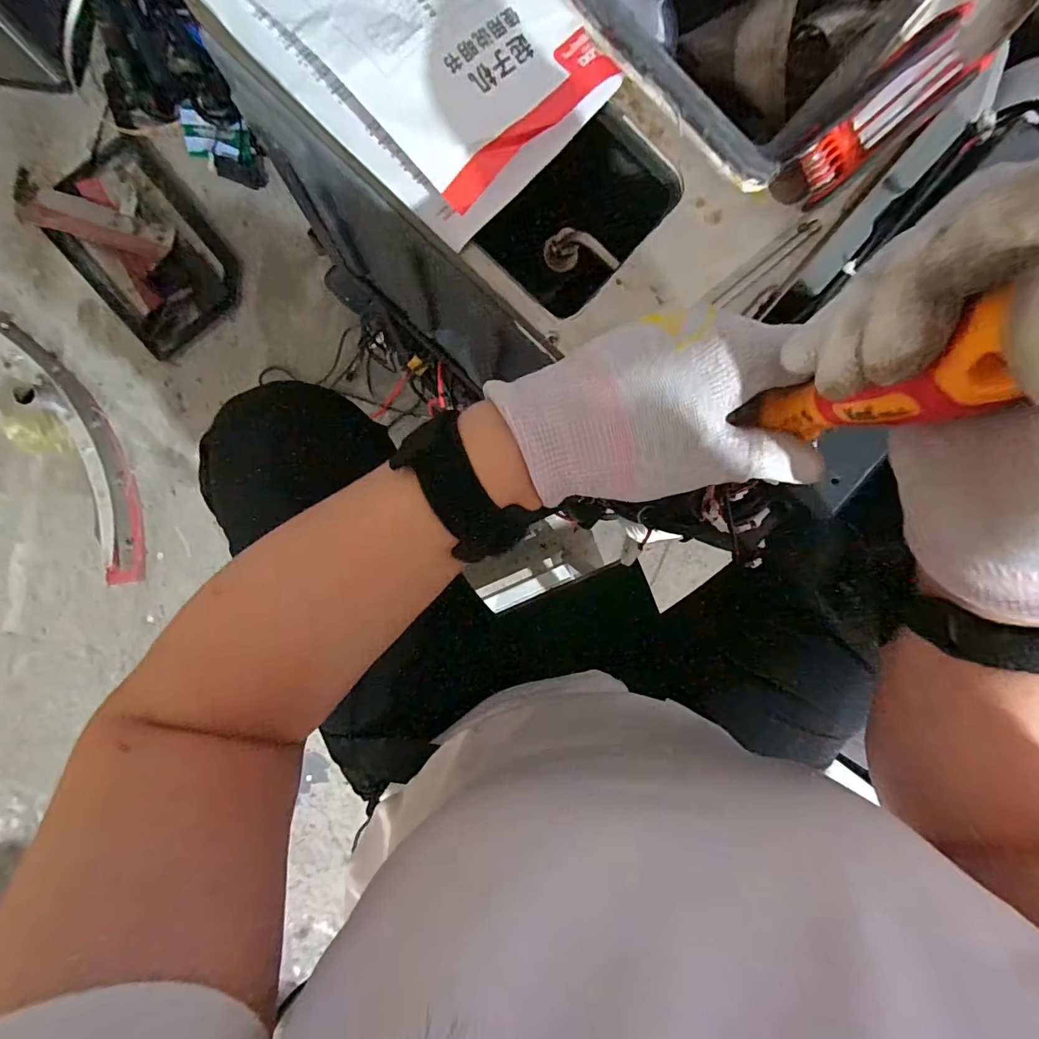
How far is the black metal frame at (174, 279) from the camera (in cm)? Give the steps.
Edge pixels: (80, 166), (214, 327)
Real size: about 34.2 cm
Apparent size = sqrt((214 - 80)^2 + (327 - 166)^2) = 209 px
Focal length: about 480 px
Distance from the camera = focal length * real size / apparent size = 480 * 34.2 / 209 = 78.5 cm
